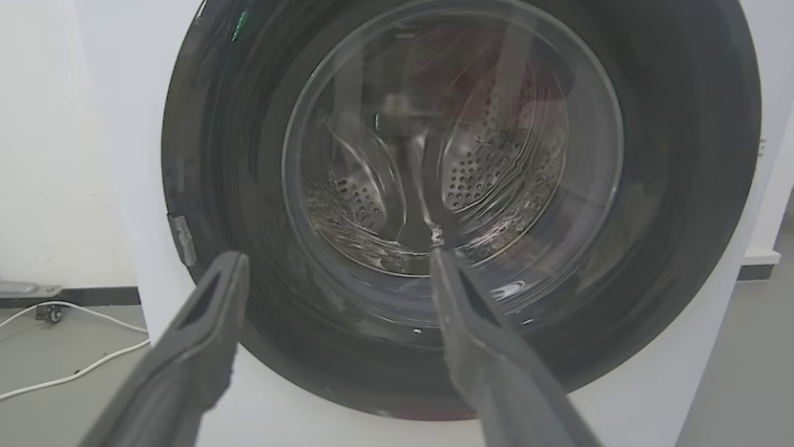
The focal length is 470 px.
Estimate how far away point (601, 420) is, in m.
0.541
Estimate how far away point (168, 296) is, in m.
0.465
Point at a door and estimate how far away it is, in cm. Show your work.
Position in the image: (697, 145)
Endpoints: (161, 163), (755, 163)
Size in pixels = 755 - 161 = 594 px
Actual size ~ 48.5 cm
Depth = focal length * actual size / size in pixels = 470 * 48.5 / 594 = 38.4 cm
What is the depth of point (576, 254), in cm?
45.9
